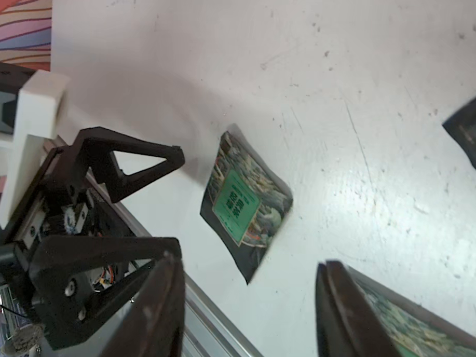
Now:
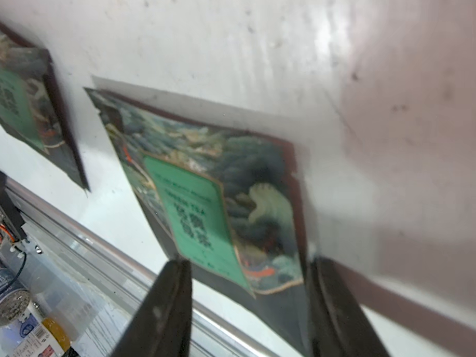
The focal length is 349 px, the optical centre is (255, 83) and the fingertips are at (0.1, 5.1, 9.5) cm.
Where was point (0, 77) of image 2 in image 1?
[242, 193]
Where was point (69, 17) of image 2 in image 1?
[327, 199]
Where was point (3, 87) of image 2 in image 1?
[239, 198]
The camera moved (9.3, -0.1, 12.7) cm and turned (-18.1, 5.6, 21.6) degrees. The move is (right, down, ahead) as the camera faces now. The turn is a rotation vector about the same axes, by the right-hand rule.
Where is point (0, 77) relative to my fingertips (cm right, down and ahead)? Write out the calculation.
In image 1: (242, 193)
Lens distortion: small
Corrected for the turn = (242, 193) rotated by (18.1, -5.6, -21.6) degrees = (229, 85)
Parallax in x = 229 − 0 = 229 px
Pixels from centre = 229 − 255 = -26 px
Depth = (focal length × move right − pixels from centre × move ahead) / parallax = (349 × 9.3 − (-26) × 12.7) / 229 = (3245.7 − (-330.2)) / 229 = 3575.9 / 229 = 15.6 cm
Right of the camera = (x − centre x) × depth / focal length = (0 − 255) × 15.6 / 349 = -11.4 cm
Down from the camera = (y − centre y) × depth / focal length = (77 − 83) × 15.6 / 349 = -0.3 cm
From the fingertips = (right, down, depth) − fingertips = (-11.4, -0.3, 15.6) − (0.1, 5.1, 9.5) = (-11.5, -5.4, 6.1) cm
Is that point where the fingertips would close? no
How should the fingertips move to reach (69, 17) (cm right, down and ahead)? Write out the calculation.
In image 1: (327, 199)
Lens distortion: small
Corrected for the turn = (327, 199) rotated by (18.1, -5.6, -21.6) degrees = (306, 60)
Parallax in x = 306 − 69 = 237 px
Pixels from centre = 306 − 255 = 51 px
Depth = (focal length × move right − pixels from centre × move ahead) / parallax = (349 × 9.3 − 51 × 12.7) / 237 = (3245.7 − 647.7) / 237 = 2598 / 237 = 11.0 cm
Right of the camera ≈ -5.9 cm
Down from the camera ≈ -1.9 cm
From the fingertips = (right, down, depth) − fingertips = (-5.9, -1.9, 11.0) − (0.1, 5.1, 9.5) = (-6.0, -7.0, 1.5) cm
Is that point where the fingertips would close? no
